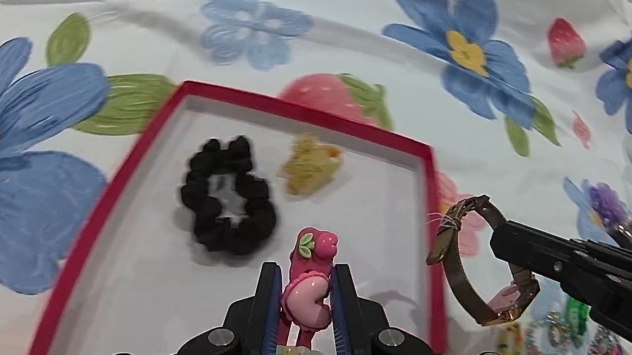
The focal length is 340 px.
Would you say the black gathered-fabric scrunchie seen at 215,232 is wider than 0.027 m? yes
